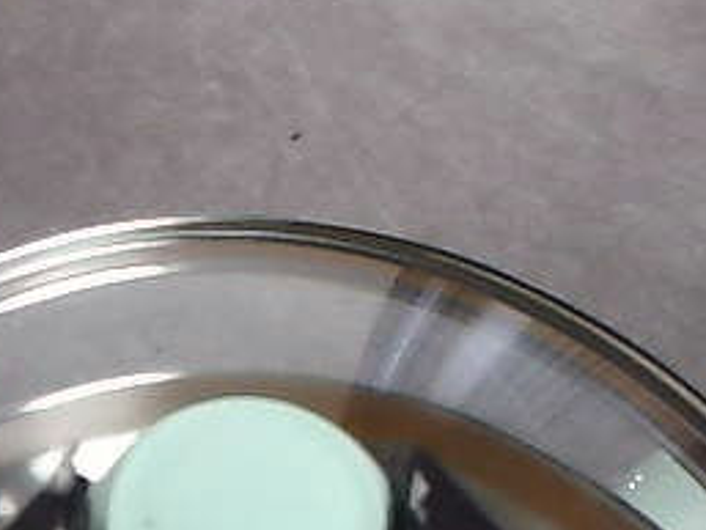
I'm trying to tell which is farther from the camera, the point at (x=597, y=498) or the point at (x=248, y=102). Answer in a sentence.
The point at (x=248, y=102) is further away.
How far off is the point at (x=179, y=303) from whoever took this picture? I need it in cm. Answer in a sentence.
The point at (x=179, y=303) sits about 18.9 cm away.
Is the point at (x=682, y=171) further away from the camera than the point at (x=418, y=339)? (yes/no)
yes
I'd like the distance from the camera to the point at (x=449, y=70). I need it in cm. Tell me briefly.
Close to 56.4 cm.
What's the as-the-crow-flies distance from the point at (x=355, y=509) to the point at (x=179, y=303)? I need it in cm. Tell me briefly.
Roughly 8.2 cm in a straight line.
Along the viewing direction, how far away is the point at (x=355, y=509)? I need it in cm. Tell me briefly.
Roughly 11.3 cm.
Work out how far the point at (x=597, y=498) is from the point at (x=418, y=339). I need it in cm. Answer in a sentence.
It's about 3.4 cm.
